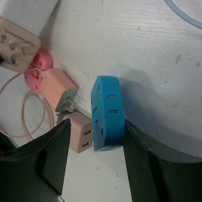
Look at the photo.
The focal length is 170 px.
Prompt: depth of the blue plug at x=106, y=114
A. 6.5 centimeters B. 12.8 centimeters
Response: B

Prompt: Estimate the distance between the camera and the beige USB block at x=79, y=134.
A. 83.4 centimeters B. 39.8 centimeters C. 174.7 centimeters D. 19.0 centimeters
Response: D

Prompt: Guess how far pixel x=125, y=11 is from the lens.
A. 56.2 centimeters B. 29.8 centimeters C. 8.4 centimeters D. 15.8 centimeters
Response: D

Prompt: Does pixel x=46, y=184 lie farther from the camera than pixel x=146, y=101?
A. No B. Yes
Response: A

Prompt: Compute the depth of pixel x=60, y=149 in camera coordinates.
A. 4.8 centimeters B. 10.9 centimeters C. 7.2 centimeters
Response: B

